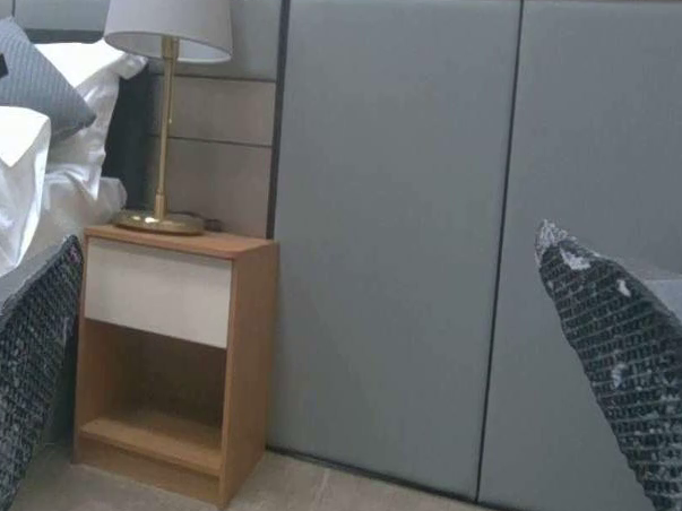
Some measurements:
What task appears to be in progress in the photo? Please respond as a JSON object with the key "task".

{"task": "unclear; the gripper is open and holds nothing"}

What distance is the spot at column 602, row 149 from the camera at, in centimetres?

The distance between the camera and the spot at column 602, row 149 comes out to 125cm.

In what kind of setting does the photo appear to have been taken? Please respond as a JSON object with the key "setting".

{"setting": "a bedroom or a bedroom display"}

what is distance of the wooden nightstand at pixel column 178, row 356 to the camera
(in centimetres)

The z-distance from the camera to the wooden nightstand at pixel column 178, row 356 is 136cm.

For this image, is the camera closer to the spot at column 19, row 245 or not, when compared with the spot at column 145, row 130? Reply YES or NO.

YES

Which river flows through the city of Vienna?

The Danube

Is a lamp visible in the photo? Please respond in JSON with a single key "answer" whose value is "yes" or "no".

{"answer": "yes"}

